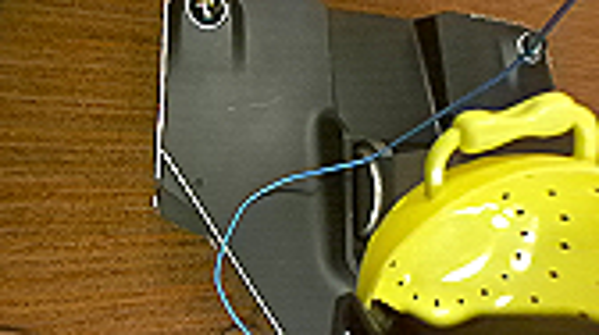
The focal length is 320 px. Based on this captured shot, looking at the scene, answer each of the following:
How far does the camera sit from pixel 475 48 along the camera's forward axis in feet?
1.811

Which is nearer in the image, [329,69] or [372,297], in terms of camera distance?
[372,297]

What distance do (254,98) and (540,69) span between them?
20.38 inches

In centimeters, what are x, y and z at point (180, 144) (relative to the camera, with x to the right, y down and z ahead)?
(-14.4, -2.8, 39.1)

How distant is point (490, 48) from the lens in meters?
0.560

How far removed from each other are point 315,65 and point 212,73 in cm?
14.3

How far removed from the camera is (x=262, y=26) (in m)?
0.454

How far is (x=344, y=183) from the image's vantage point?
38.9 cm

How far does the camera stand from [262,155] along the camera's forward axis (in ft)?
1.342

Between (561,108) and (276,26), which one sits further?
(276,26)

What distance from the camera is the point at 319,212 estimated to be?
40.1cm

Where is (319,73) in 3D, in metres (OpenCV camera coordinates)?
(0.028, -0.134, 0.456)

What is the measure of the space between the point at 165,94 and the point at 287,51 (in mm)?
173

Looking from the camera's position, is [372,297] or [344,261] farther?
[344,261]

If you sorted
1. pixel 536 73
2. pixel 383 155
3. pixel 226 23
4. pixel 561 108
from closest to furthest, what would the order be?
pixel 561 108 < pixel 383 155 < pixel 226 23 < pixel 536 73

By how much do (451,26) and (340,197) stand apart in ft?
1.240

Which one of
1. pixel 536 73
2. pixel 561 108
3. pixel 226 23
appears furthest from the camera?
pixel 536 73

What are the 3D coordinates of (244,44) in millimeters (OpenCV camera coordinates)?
(-75, -169, 442)

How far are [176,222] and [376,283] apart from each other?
352mm

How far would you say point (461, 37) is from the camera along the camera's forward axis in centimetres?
54.9

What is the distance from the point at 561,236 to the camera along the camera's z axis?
139 mm

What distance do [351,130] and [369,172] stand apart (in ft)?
0.476

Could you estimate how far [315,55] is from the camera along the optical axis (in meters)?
0.462
